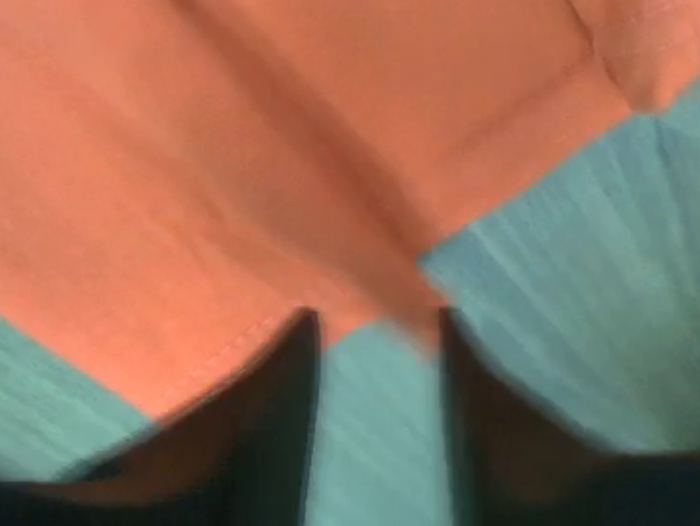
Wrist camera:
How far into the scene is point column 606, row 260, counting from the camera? ~18.2 cm.
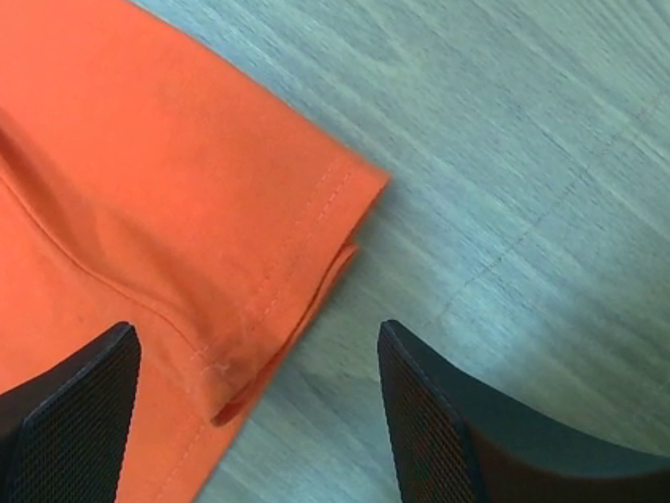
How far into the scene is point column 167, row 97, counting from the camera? ~22.2 cm.
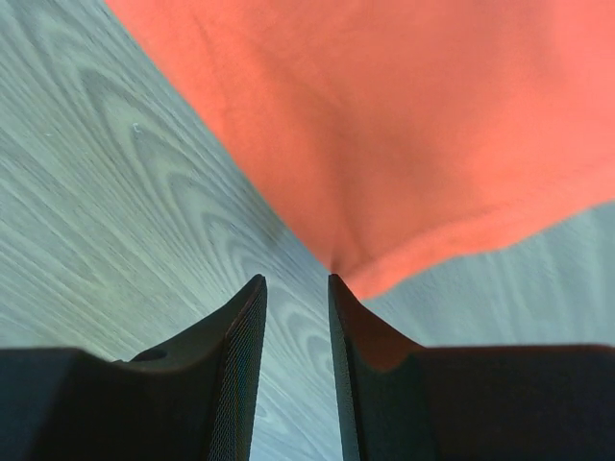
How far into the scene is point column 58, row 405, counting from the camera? ~3.3 cm.
